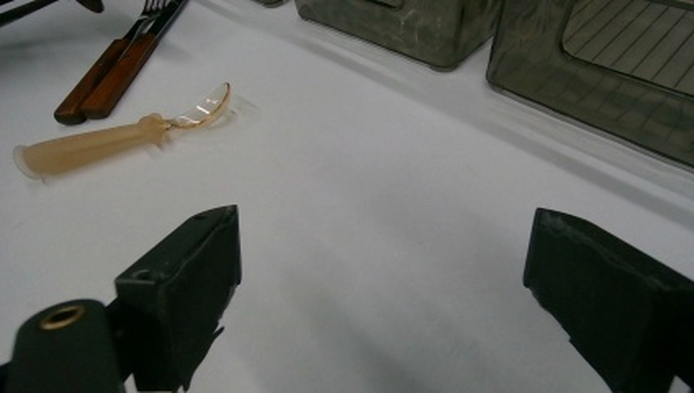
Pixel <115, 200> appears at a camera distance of 19.4 cm.
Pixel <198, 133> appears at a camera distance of 21.9 cm.
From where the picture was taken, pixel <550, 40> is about 16.3 cm away.
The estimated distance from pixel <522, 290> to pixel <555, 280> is 5.8 cm.
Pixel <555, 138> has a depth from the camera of 17.5 cm.
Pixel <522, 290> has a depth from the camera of 13.3 cm.
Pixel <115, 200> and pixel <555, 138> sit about 23.3 cm from each other.
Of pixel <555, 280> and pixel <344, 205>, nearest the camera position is pixel <555, 280>.
